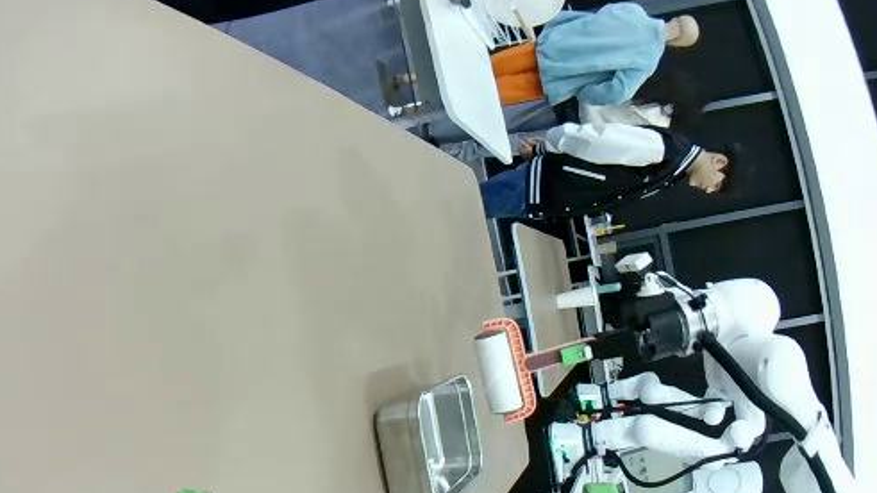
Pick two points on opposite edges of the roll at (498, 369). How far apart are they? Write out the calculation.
True span ~ 10.5 cm
Opposite edges: (489, 331), (508, 411)
Apparent span = sqrt((508 - 489)**2 + (411 - 331)**2) = 82 px
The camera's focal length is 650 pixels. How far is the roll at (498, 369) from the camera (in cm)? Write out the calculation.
Distance from the camera = focal length * true span / apparent span = 650 * 10.5 / 82 = 83.2 cm
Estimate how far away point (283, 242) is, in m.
0.557
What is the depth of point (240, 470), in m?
0.448
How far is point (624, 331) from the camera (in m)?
0.819
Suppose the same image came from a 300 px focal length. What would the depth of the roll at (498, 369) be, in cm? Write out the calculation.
Distance from the camera = focal length * true span / apparent span = 300 * 10.5 / 82 = 38.4 cm
